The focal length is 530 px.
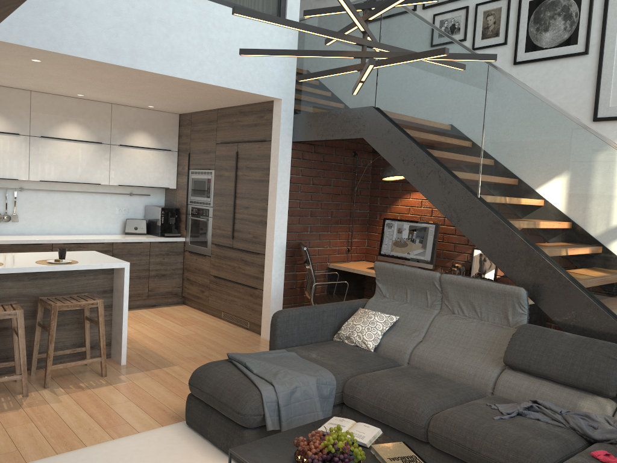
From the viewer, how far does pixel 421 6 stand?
5.62 m

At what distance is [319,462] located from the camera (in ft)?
7.33

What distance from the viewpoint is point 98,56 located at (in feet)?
13.3

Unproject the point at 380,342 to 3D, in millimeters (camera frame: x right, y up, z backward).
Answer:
(529, -813, -3929)

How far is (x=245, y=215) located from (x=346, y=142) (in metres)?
1.36

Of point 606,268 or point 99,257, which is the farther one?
point 99,257

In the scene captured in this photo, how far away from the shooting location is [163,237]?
6.54 m

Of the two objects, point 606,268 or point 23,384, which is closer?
point 606,268

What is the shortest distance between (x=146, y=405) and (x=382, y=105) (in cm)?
297

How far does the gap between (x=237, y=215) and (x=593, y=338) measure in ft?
12.1

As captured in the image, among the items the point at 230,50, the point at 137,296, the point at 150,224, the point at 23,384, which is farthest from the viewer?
the point at 150,224

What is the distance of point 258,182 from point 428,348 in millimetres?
2620

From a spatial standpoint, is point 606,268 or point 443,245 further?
point 443,245

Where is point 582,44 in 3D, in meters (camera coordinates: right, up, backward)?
(2.25, 1.54, -4.40)

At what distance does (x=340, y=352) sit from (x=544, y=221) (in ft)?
5.30

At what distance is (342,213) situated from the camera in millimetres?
5919

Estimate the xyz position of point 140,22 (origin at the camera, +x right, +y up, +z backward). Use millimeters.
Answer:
(-1332, 1656, -4226)

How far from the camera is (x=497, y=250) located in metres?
3.69

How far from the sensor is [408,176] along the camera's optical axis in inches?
168

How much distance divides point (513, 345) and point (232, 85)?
3206 millimetres

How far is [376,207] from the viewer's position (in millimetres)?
6113

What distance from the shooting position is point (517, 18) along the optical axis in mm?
4808

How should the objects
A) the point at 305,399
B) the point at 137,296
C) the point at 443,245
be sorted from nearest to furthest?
the point at 305,399, the point at 443,245, the point at 137,296
